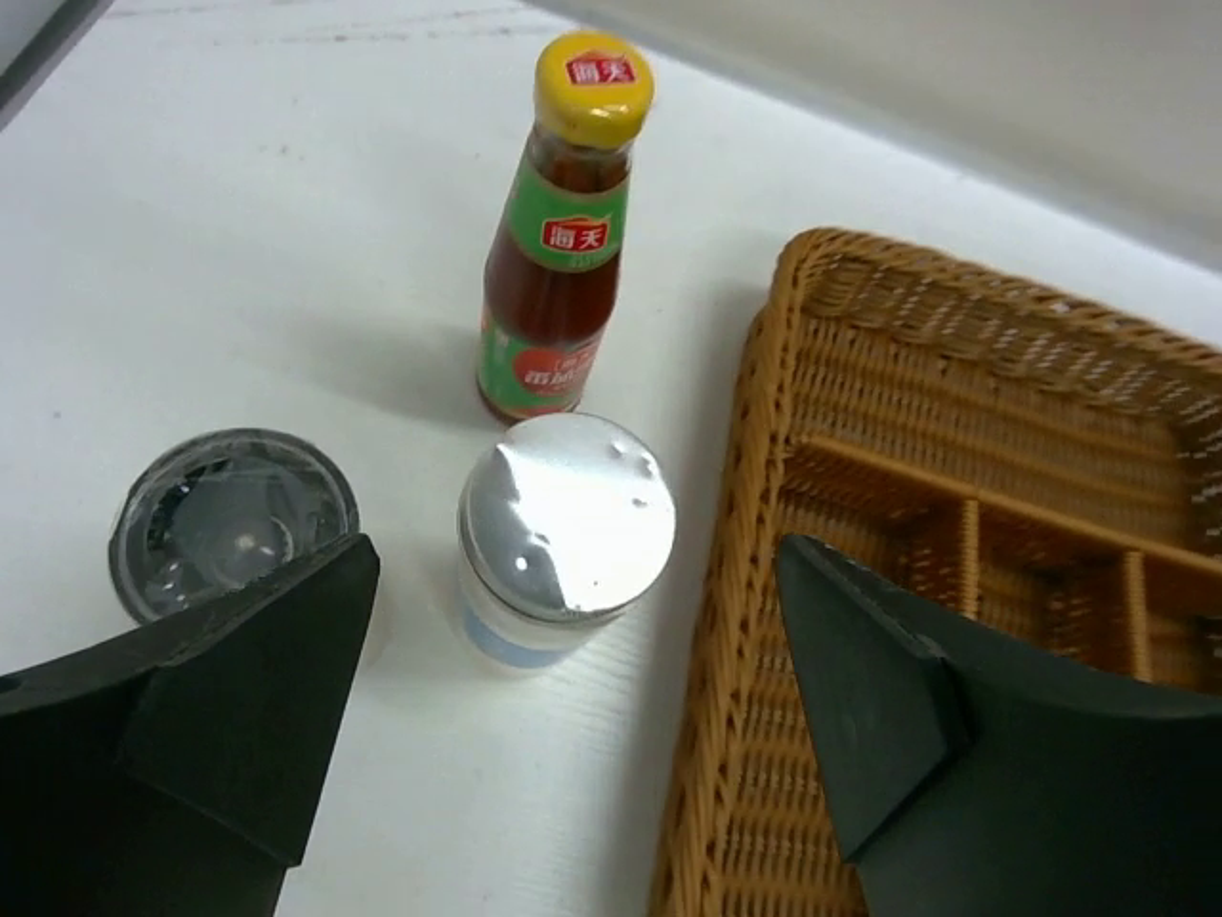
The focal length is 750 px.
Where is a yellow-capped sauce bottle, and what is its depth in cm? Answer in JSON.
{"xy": [554, 258], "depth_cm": 24.9}
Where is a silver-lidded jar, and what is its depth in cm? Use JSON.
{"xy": [566, 507], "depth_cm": 19.9}
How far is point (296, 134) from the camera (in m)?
0.40
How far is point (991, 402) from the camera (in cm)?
41.8
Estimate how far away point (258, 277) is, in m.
0.37
